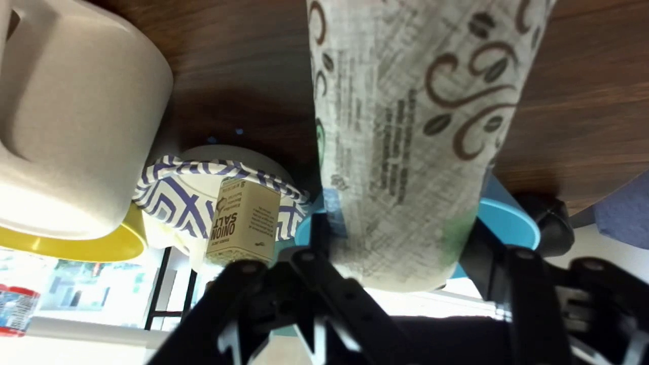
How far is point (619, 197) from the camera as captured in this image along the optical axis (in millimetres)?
969

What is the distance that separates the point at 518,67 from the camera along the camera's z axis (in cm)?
9.1

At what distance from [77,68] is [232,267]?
13.8 cm

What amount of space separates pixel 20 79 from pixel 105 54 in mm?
41

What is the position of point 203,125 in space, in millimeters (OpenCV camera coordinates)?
(-93, -45, 281)

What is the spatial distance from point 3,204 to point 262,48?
5.87 inches

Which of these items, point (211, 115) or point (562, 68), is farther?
point (211, 115)

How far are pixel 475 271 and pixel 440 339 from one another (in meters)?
0.064

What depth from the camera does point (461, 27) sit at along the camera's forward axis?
0.081 meters

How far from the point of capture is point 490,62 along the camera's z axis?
0.088 m

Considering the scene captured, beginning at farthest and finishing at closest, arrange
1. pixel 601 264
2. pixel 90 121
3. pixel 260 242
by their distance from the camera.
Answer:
pixel 260 242, pixel 90 121, pixel 601 264

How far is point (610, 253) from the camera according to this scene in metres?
1.227

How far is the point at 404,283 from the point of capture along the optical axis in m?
0.153

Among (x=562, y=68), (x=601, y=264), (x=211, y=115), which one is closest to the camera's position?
(x=601, y=264)

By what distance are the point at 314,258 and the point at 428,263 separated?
0.051 m

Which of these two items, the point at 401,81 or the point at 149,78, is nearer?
the point at 401,81

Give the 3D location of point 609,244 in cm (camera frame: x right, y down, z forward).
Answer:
(94.6, 19.8, 124.6)

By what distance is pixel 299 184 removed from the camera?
327 mm

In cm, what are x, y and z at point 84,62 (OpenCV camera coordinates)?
(-11.9, -6.0, 18.3)

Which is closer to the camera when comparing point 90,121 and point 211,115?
point 90,121

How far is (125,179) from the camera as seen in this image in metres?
0.199

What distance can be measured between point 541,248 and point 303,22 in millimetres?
256

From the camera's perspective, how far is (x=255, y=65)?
22.4cm
